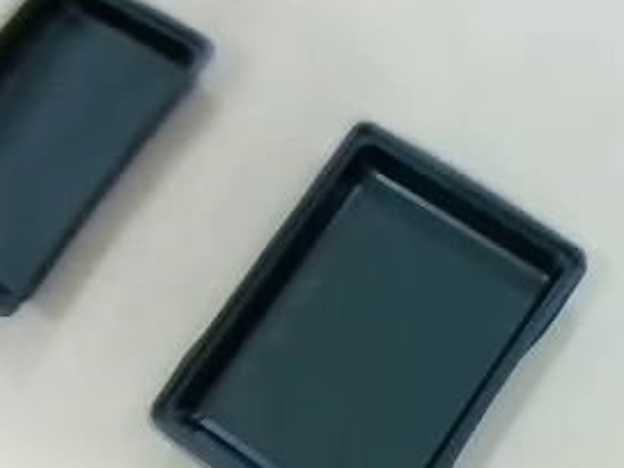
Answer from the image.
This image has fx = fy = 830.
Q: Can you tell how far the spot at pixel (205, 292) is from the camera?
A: approximately 43.7 cm
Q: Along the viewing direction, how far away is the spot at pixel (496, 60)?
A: approximately 45.8 cm
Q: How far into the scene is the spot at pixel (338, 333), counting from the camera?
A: approximately 41.7 cm
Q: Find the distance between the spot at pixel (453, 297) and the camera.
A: approximately 41.4 cm
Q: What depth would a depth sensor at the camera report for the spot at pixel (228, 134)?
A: approximately 46.6 cm
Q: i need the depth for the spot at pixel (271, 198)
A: approximately 44.9 cm
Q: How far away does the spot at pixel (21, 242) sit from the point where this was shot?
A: approximately 46.4 cm
